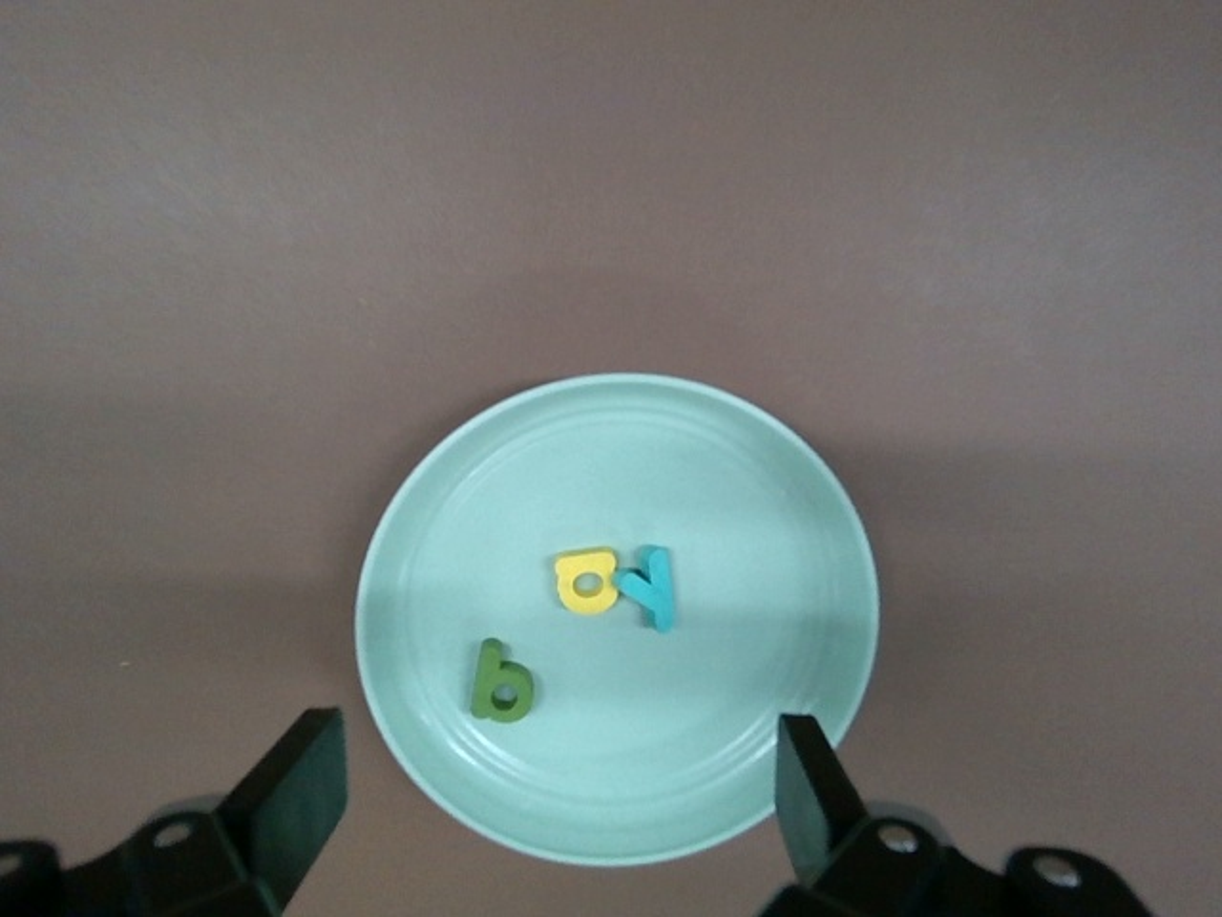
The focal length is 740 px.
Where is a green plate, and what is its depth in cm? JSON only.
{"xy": [783, 478], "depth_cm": 28.3}
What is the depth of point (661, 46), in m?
0.266
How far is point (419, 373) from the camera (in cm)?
28.2
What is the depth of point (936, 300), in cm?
28.9
